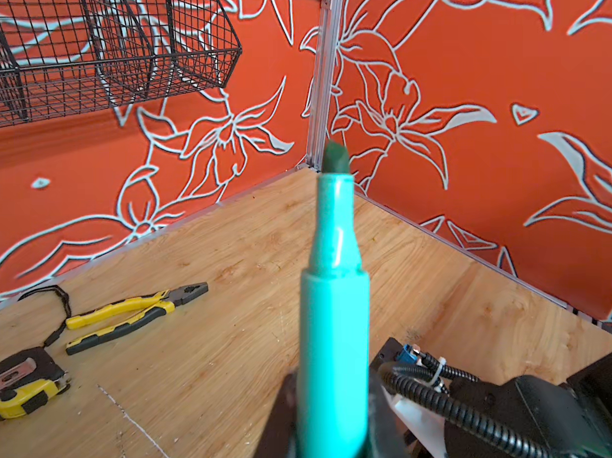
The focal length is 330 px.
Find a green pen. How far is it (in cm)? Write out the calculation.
Position in the image: (333, 301)
Opposite edges: (300, 323), (369, 325)
Span in pixels = √((369 − 300)² + (325 − 323)²) = 69 px
Real span ≈ 1.4 cm
Depth = focal length × real span / span in pixels = 330 × 1.4 / 69 = 6.7 cm
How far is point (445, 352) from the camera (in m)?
0.48
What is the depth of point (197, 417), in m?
0.37
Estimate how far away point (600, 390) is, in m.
0.22
